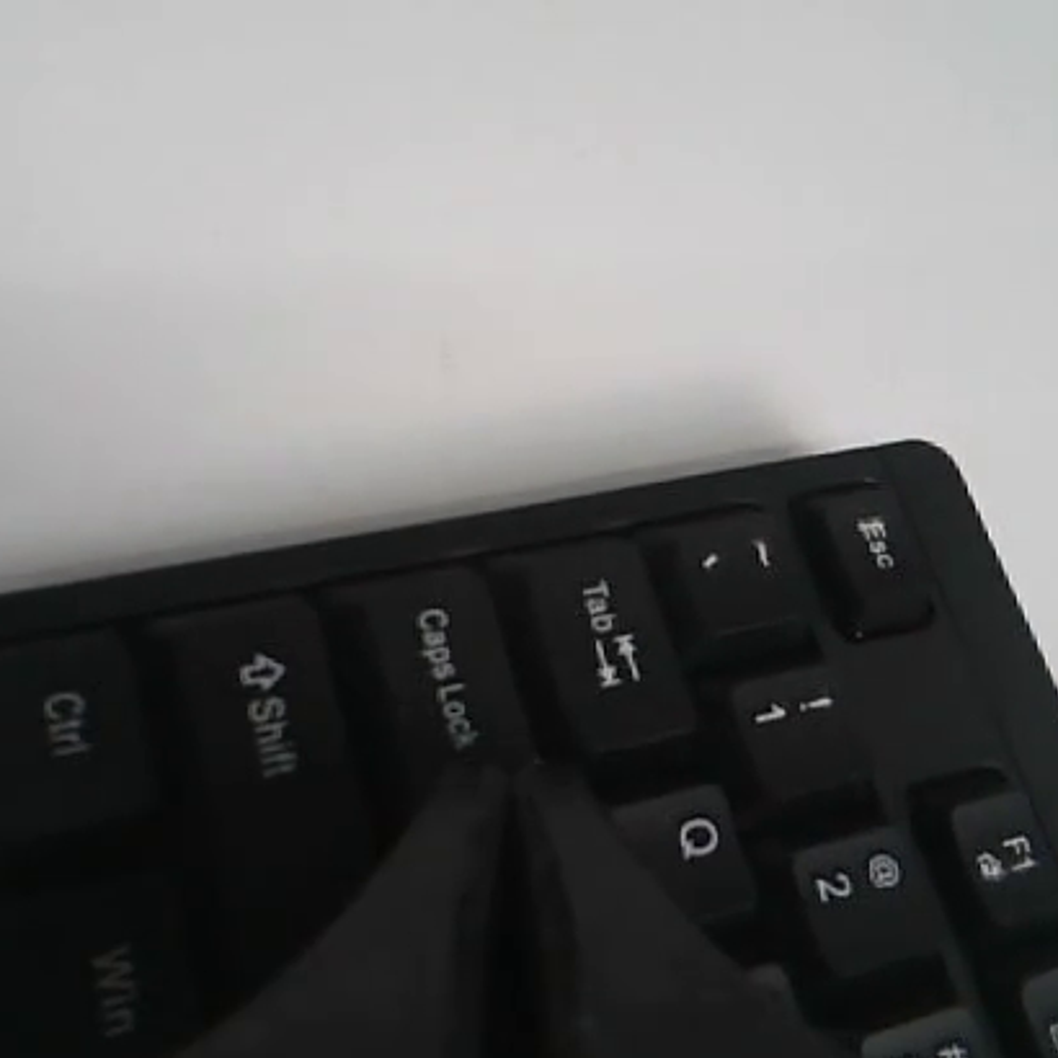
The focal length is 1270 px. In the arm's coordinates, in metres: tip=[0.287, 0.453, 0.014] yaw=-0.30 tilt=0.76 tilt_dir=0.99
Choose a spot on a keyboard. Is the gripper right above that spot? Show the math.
Keyboard: pixel (70, 811)
Where the gripper would land: (439, 943)
Offset right in the picture ≈ -0.041 m
Offset up in the picture ≈ 0.009 m
Picture right, in the arm's axes = (cos(yaw), sin(yaw)) = (cos(-0.30), sin(-0.30)) = (0.955, -0.296)
Picture up, in the arm's axes = (-sin(yaw), cos(yaw)) = (0.296, 0.955)
Move = offset right × picture right + offset up × picture up = -0.041 × (0.955, -0.296) + 0.009 × (0.296, 0.955) = (-0.036, 0.021) m
Goal = tip + move = (0.287, 0.453) + (-0.036, 0.021) = (0.251, 0.474) m
Length of the move = √((-0.036)² + 0.021²) = 0.042 m
Lined up (within 0.02 m)? 0.042 ≥ 0.02, so no
